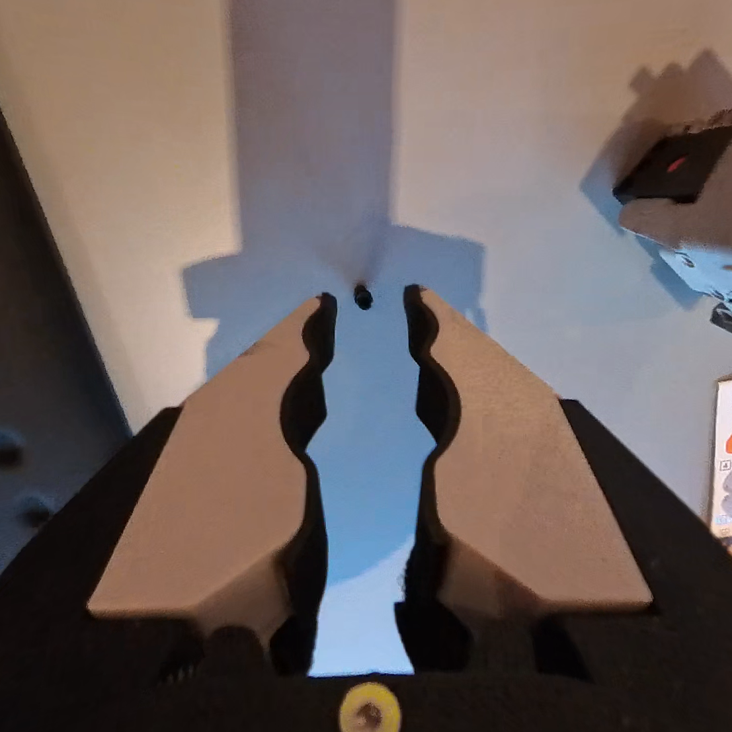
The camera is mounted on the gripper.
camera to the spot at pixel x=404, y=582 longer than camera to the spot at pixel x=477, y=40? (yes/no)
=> yes
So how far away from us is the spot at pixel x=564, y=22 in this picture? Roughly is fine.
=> about 16 centimeters
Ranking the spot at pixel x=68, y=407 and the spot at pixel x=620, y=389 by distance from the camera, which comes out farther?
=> the spot at pixel x=620, y=389
